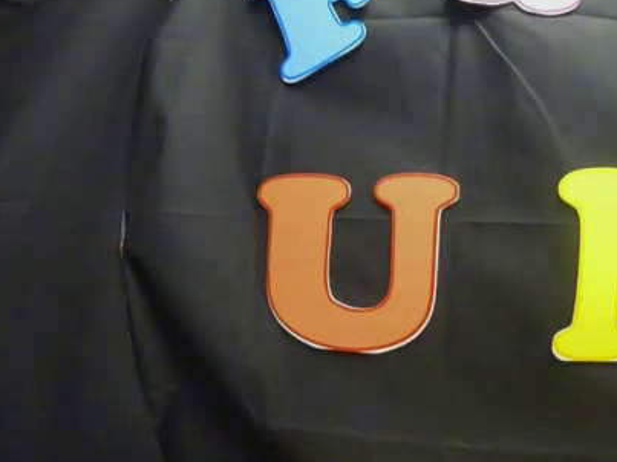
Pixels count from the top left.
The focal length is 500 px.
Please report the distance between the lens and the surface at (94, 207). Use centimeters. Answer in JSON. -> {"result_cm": 94.1}
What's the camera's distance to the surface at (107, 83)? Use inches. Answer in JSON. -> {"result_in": 37.4}
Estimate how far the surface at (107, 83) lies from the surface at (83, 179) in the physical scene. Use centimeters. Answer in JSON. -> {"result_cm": 22.8}
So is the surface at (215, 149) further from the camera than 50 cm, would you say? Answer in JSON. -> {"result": true}
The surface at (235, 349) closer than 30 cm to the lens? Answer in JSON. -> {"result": false}
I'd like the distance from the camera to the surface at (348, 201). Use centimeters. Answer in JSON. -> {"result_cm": 78.5}
